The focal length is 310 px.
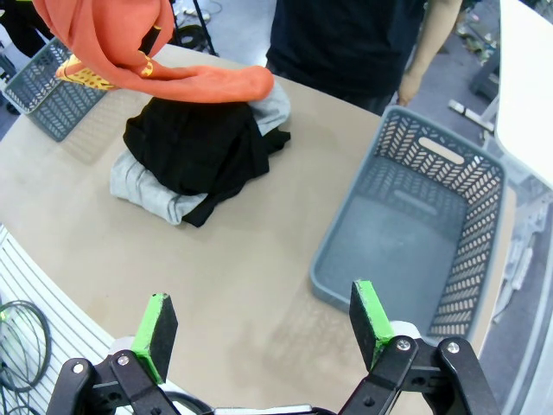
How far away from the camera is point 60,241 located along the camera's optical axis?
0.499 metres

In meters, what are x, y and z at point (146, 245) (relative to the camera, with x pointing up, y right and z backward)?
(-0.053, -0.217, -0.495)

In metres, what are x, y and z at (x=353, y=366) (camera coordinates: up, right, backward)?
(-0.223, 0.114, -0.418)

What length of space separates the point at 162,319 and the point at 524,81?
1067mm

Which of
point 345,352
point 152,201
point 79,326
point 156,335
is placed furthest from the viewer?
point 79,326

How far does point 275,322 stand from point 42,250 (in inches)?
18.31

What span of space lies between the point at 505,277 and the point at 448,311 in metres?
1.250

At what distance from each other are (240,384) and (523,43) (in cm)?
133.1

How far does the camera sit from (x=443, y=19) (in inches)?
23.60

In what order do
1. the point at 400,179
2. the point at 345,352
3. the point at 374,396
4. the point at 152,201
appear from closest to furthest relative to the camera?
the point at 374,396
the point at 345,352
the point at 152,201
the point at 400,179

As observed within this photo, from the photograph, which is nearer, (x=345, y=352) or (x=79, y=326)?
(x=345, y=352)

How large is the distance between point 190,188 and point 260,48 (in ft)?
5.967

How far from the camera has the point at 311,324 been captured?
1.459 feet

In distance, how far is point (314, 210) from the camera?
1.684ft

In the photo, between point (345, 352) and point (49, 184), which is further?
point (49, 184)

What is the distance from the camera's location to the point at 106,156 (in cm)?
56.7

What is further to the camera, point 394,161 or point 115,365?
point 394,161

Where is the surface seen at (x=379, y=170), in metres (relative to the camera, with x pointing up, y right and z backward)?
(0.078, 0.184, -0.536)

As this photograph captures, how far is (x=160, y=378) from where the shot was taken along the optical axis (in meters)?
0.100

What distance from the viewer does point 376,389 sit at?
7.4 cm

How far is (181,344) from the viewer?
43.5 centimetres

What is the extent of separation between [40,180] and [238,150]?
1.537 ft

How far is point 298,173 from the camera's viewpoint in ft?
1.772
